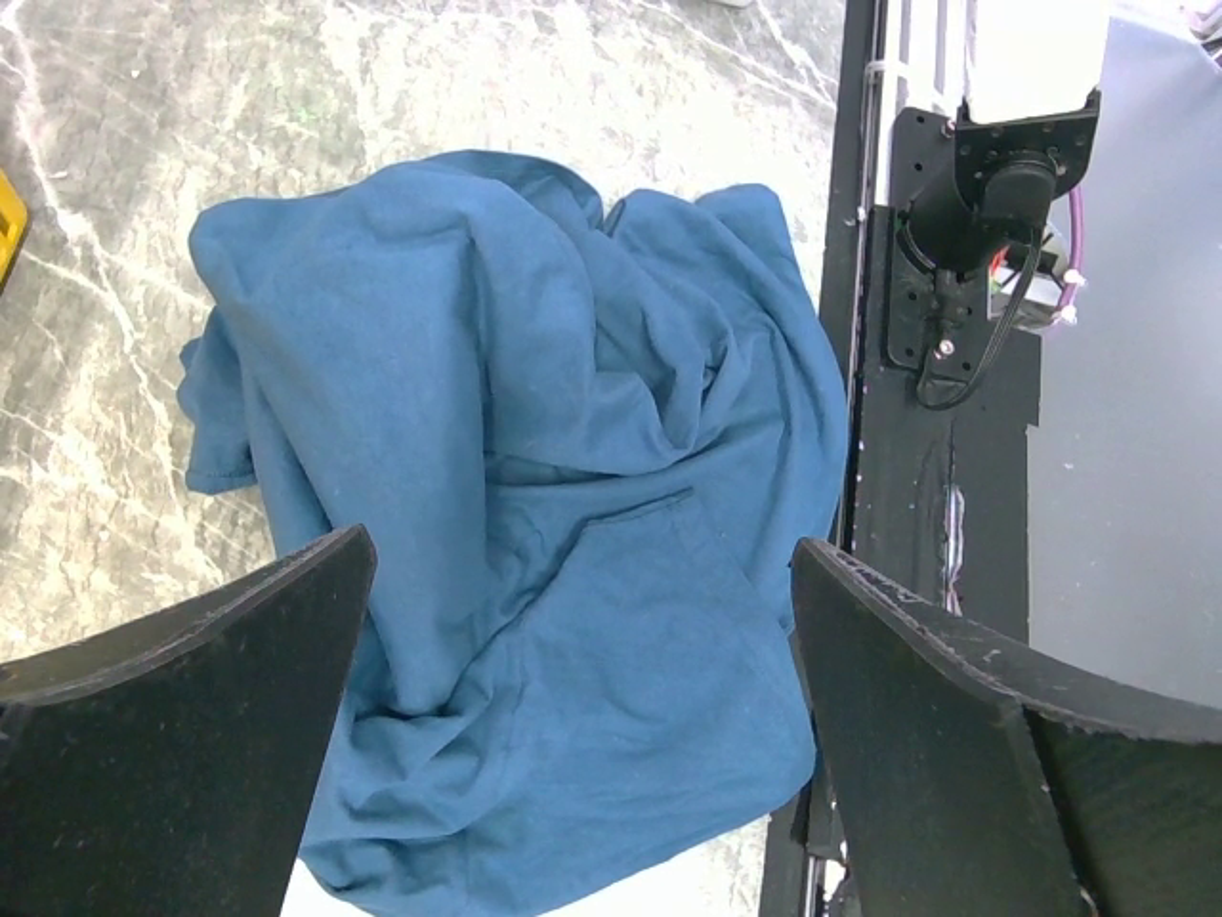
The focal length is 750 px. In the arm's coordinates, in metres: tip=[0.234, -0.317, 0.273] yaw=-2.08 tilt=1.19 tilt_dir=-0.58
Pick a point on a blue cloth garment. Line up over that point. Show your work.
Blue cloth garment: at (575, 411)
Spot straight below the gripper: (520, 635)
Offset right in the picture ≈ 0.020 m
Offset up in the picture ≈ 0.103 m
Picture right, in the arm's axes = (cos(yaw), sin(yaw)) = (cos(-2.08), sin(-2.08)) = (-0.487, -0.873)
Picture up, in the arm's axes = (-sin(yaw), cos(yaw)) = (0.873, -0.487)
Move = offset right × picture right + offset up × picture up = 0.020 × (-0.487, -0.873) + 0.103 × (0.873, -0.487) = (0.080, -0.068) m
Target = tip + move = (0.234, -0.317) + (0.080, -0.068) = (0.314, -0.385) m
Length of the move = √(0.080² + (-0.068)²) = 0.105 m
Lined up to begin with (within 0.02 m)? 0.105 ≥ 0.02, so no
